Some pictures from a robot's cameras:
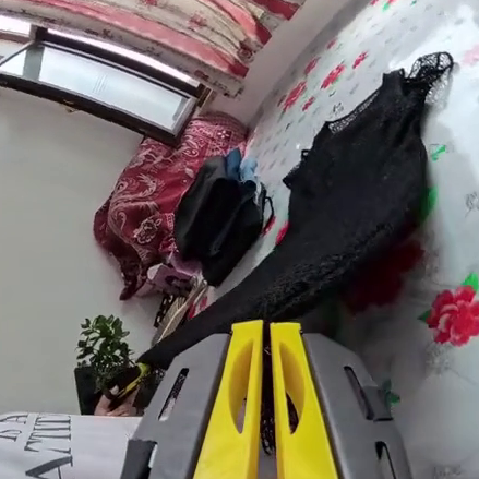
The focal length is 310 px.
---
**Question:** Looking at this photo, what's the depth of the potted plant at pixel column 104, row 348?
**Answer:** 4.1 ft

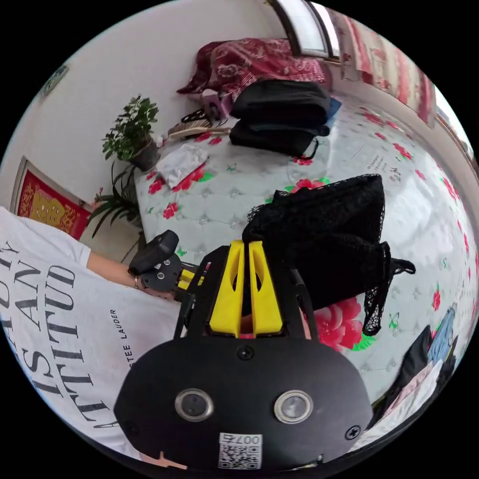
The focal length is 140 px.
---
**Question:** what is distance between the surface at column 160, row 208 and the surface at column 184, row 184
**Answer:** 0.5 ft

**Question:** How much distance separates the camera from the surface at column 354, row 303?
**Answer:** 0.9 ft

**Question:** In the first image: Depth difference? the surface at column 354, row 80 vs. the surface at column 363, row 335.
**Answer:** 1.9 ft

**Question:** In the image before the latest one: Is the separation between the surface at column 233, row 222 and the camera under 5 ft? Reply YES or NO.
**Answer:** YES

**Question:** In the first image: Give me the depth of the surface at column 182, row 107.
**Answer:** 7.1 ft

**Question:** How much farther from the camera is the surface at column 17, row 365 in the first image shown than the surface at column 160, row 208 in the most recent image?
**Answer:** 2.7 ft

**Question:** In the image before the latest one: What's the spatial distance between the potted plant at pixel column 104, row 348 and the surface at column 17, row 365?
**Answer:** 2.3 ft

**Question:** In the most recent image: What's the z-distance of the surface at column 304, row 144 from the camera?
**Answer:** 1.4 ft

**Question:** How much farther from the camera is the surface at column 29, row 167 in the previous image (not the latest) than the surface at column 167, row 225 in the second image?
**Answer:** 4.6 ft

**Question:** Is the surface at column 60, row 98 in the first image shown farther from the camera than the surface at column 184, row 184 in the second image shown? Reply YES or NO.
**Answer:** YES

